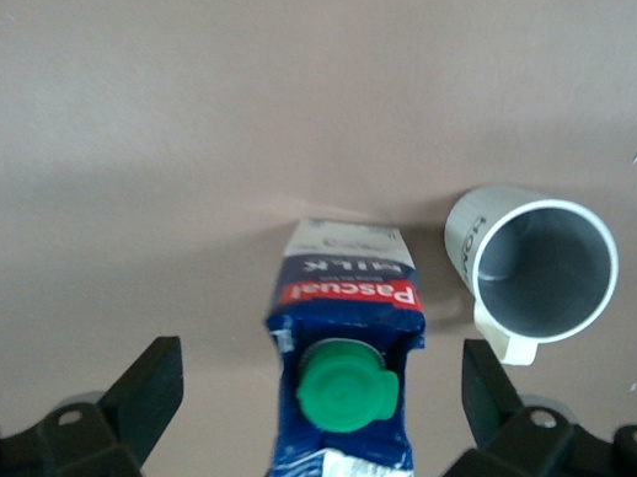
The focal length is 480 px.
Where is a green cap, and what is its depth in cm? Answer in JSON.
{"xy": [346, 391], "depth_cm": 16.6}
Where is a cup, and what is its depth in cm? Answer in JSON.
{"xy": [535, 256], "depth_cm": 35.1}
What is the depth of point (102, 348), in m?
0.372
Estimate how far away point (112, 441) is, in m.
0.091
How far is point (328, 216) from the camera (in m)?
0.359
